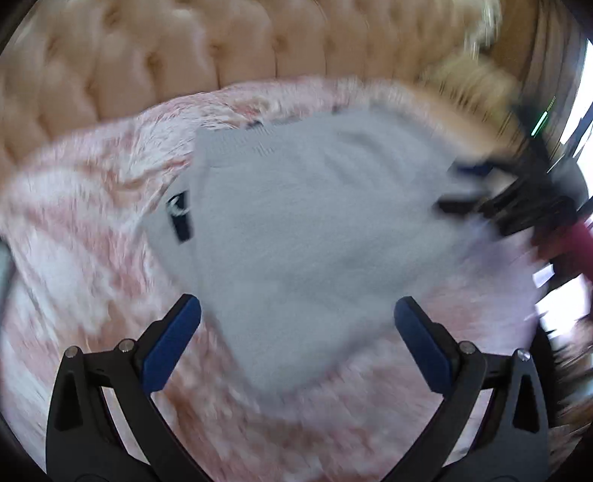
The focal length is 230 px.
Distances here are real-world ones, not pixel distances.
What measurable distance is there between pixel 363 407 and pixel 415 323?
0.072m

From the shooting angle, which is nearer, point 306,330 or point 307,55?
point 306,330

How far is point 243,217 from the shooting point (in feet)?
0.559

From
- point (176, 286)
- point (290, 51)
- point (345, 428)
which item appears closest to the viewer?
point (345, 428)

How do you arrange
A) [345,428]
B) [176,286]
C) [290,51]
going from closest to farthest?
[345,428] → [176,286] → [290,51]

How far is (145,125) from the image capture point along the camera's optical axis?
0.279 m

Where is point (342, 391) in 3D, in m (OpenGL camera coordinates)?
(0.028, -0.092, -0.119)

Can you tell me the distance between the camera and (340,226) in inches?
6.76

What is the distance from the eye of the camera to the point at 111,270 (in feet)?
0.495

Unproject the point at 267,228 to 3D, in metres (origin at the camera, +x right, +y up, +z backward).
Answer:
(-0.021, 0.009, -0.166)

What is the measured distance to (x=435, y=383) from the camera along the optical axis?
62 millimetres

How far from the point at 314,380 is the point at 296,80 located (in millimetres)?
484

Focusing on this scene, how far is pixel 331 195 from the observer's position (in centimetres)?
18.7

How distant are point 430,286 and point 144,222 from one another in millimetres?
248

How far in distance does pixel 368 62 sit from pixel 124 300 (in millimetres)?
650

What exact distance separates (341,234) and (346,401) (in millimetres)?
115

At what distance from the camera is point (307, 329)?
134 millimetres

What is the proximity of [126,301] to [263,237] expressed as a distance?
0.121 metres

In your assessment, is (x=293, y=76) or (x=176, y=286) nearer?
(x=176, y=286)

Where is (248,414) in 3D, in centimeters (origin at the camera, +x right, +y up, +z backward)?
(-2.9, -10.5, -11.1)

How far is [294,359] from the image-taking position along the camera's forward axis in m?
0.126

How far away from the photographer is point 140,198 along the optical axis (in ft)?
0.636

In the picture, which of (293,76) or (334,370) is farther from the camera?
(293,76)
